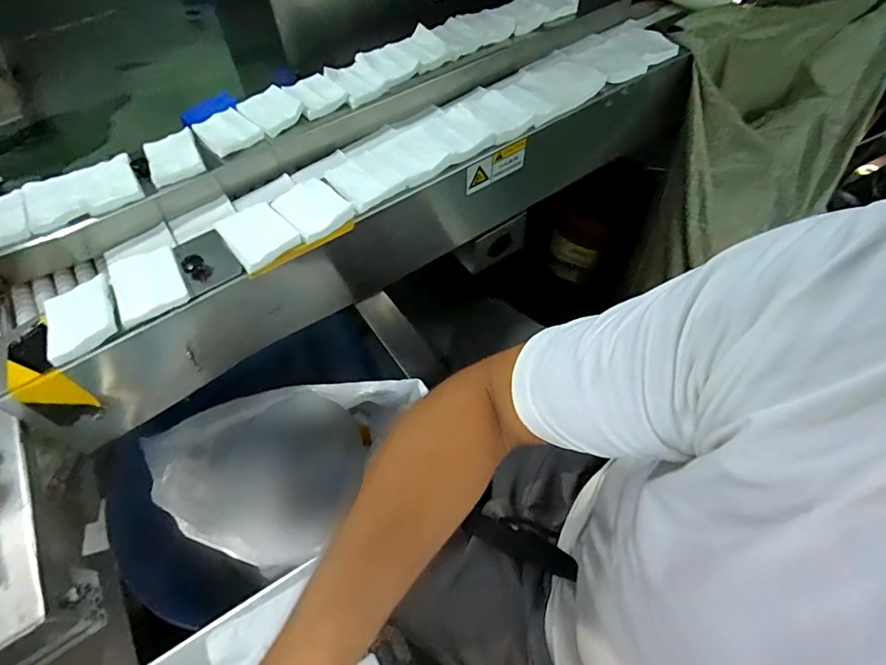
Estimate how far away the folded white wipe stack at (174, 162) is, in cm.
65.7
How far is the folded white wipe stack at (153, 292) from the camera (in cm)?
52.0
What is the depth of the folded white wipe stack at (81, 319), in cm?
49.3
